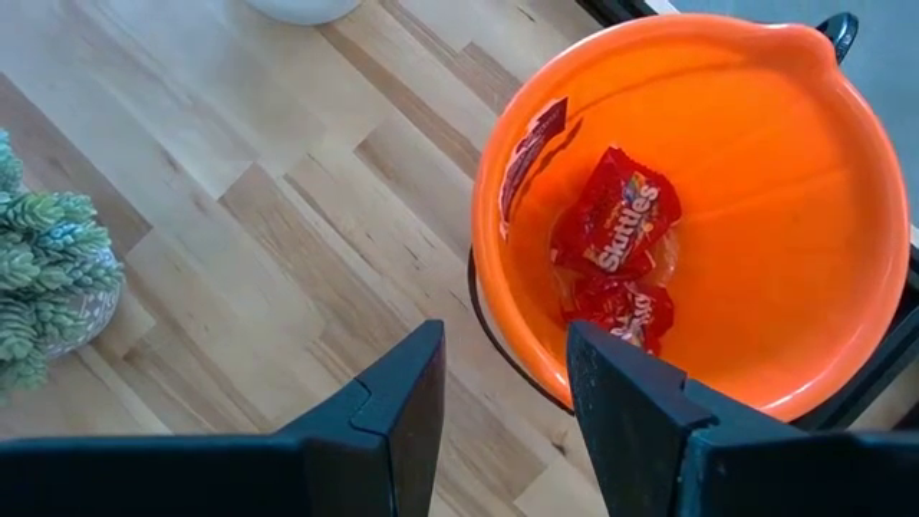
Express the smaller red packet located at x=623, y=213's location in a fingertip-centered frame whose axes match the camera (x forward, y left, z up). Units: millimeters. (177, -85, 46)
